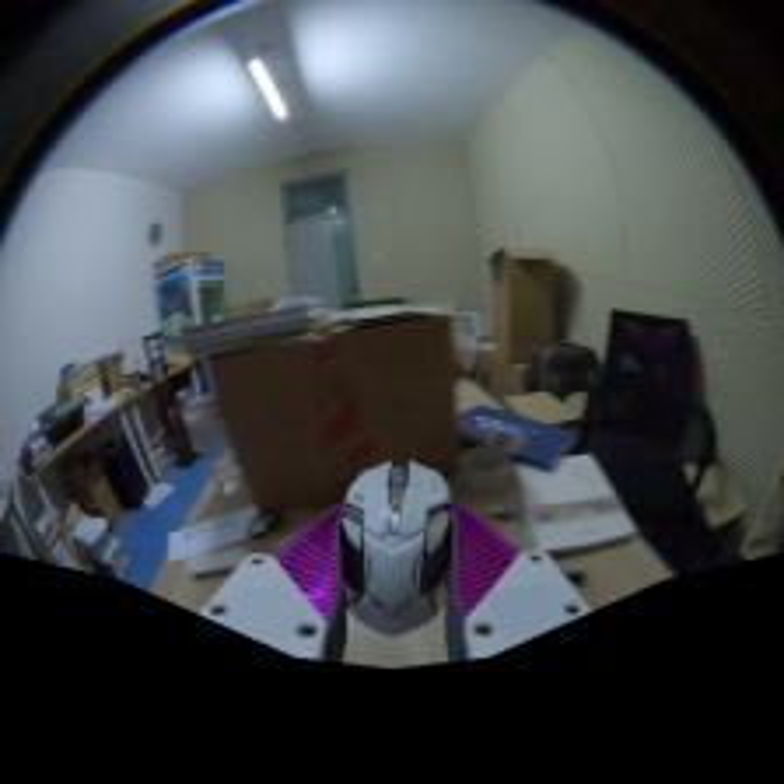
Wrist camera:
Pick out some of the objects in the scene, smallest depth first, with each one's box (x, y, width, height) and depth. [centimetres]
open white book: [514, 455, 123, 98], 41.5 cm
stack of papers: [168, 308, 154, 49], 48.2 cm
brown cardboard box: [210, 315, 248, 196], 48.3 cm
blue book: [458, 406, 120, 63], 59.0 cm
brown cardboard box: [455, 378, 49, 35], 99.7 cm
brown cardboard box: [504, 392, 74, 32], 147.4 cm
black bag: [525, 340, 73, 59], 160.6 cm
brown cardboard box: [490, 248, 66, 116], 188.7 cm
brown cardboard box: [476, 350, 52, 52], 236.9 cm
brown cardboard box: [455, 340, 39, 38], 275.3 cm

